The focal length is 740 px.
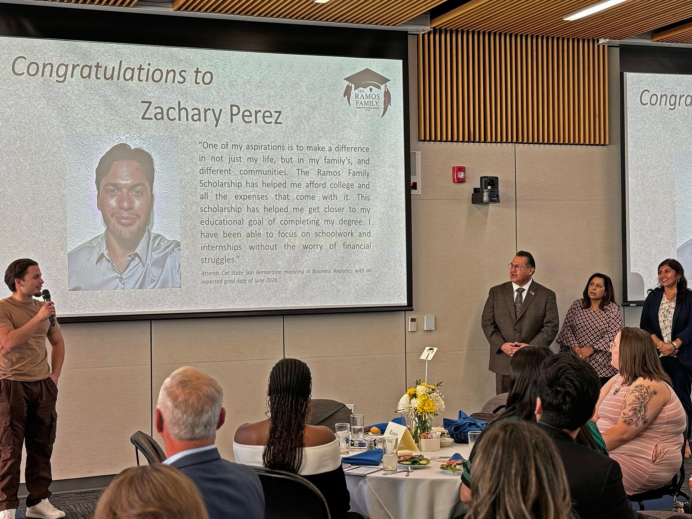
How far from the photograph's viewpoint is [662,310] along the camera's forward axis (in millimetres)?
6867

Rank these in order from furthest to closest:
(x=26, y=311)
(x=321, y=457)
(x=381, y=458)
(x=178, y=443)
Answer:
1. (x=26, y=311)
2. (x=381, y=458)
3. (x=321, y=457)
4. (x=178, y=443)

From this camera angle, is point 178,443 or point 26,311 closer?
point 178,443

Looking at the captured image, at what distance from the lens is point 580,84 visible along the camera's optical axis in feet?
24.2

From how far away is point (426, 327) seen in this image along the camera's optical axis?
22.6ft

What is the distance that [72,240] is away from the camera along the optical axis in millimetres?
5895

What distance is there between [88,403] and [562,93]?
5233 mm

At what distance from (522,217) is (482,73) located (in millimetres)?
1424

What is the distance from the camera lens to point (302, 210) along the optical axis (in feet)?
21.3

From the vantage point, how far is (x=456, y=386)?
22.9 feet

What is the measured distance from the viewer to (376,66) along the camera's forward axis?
6.71 meters

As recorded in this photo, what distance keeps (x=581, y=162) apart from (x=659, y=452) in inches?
157

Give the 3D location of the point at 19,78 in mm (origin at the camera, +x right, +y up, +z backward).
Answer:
(-2512, 1397, -5734)

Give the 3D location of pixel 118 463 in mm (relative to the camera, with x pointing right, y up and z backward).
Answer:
(-1841, -1646, -6016)

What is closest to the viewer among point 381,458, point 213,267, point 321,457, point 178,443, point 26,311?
point 178,443

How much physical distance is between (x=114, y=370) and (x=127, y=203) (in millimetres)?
1355

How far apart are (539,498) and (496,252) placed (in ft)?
18.4

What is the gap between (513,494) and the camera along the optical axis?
165 centimetres

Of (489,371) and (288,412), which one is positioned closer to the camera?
(288,412)

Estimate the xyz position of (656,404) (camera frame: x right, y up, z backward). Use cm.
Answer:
(165, -77, -396)

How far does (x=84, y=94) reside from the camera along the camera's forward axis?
591cm

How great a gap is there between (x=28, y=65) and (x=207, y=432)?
15.0 feet

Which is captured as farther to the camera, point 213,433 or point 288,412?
point 288,412
